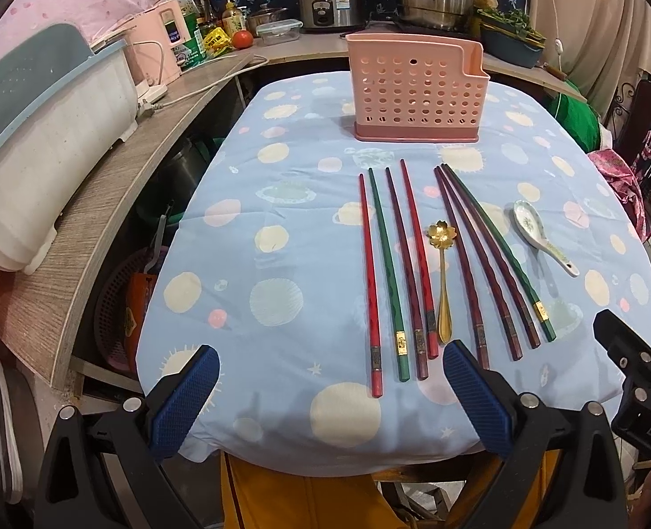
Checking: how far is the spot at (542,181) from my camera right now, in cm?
The depth is 27.8 centimeters.
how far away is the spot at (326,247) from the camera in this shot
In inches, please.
About 10.4 inches from the camera.
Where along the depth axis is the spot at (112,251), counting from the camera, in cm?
Close to 52.8 centimeters.
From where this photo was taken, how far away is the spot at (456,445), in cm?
It's 15.9 centimeters away.
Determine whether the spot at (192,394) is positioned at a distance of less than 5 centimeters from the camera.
No
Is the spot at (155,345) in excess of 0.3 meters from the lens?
No
